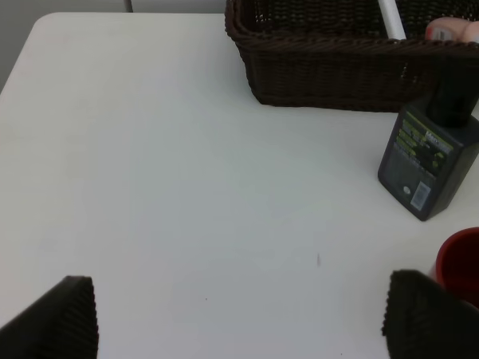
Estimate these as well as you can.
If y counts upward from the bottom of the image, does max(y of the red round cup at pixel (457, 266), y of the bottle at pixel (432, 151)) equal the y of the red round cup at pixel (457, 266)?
no
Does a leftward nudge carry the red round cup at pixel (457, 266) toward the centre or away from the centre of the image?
toward the centre
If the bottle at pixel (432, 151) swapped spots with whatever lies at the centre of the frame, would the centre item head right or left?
right
